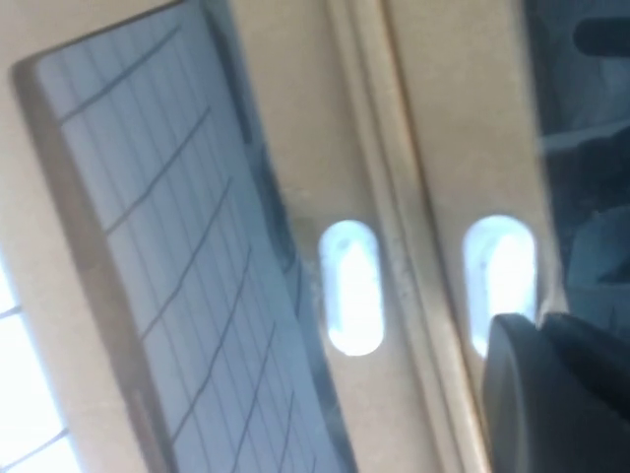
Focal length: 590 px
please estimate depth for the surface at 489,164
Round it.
15 cm.
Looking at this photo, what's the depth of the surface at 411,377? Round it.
17 cm.
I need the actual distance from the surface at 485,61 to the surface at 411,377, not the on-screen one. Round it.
9 cm.
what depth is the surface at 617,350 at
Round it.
10 cm.
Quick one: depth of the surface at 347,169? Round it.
16 cm.
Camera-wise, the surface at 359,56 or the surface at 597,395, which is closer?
The surface at 597,395.
